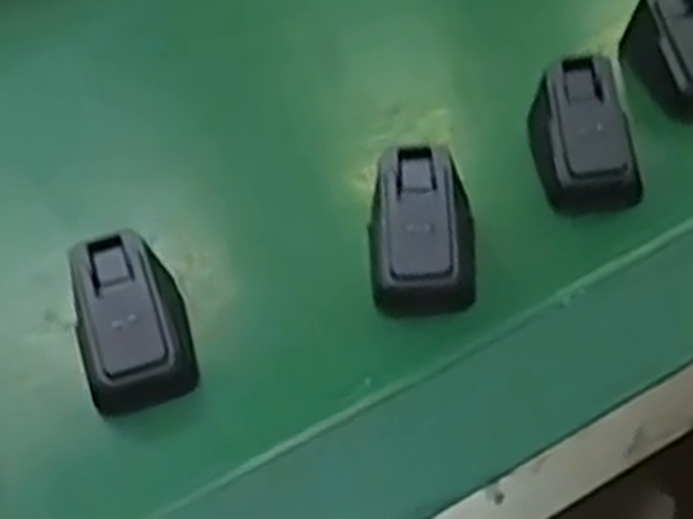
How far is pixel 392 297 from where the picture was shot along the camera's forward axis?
18.50 inches

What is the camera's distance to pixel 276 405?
449 mm

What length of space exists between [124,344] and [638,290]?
0.206 metres

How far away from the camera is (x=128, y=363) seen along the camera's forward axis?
1.450 feet

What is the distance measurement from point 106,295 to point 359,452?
0.117 metres

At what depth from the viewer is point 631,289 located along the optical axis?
461mm

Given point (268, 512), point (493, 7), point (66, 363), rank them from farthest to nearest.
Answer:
point (493, 7), point (66, 363), point (268, 512)

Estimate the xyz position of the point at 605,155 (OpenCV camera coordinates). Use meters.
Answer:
(0.113, -0.045, 0.492)

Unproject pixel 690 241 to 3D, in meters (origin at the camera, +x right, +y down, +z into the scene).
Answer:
(0.143, -0.008, 0.472)

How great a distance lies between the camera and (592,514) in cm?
112.3

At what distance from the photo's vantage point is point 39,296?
51.1 centimetres

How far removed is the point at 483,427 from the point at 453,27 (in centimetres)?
80.9

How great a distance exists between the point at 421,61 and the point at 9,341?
2.547 ft

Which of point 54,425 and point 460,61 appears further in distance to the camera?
point 460,61

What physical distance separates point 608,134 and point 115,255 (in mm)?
217

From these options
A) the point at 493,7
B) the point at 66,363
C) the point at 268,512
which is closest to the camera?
the point at 268,512

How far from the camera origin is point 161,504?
1.400 ft

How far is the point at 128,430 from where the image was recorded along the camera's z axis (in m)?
0.451

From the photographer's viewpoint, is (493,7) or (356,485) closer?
(356,485)

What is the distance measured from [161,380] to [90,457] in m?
0.040

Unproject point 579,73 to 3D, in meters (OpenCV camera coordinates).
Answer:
(0.104, -0.083, 0.505)

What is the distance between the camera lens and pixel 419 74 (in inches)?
47.10
